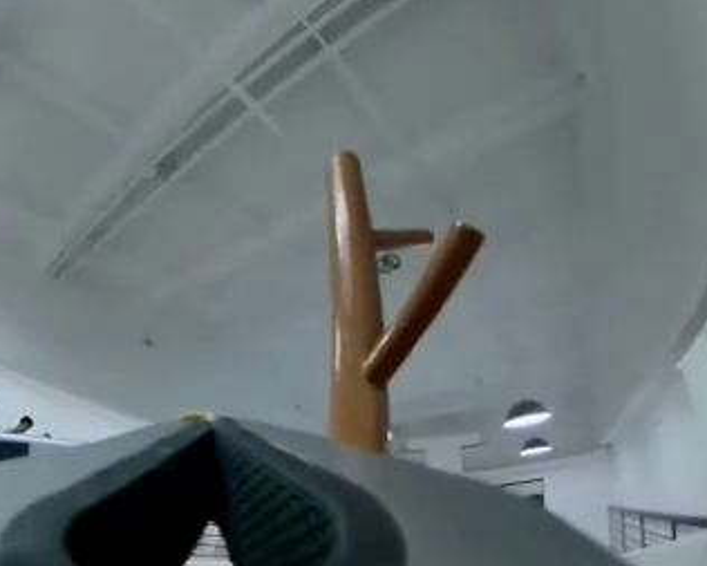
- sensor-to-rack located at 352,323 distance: 0.22 meters
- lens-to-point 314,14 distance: 1.48 meters
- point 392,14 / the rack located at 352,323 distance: 2.14 meters
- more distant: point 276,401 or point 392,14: point 276,401
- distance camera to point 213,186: 2.59 meters
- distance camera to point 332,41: 1.63 meters
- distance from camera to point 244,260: 3.34 meters
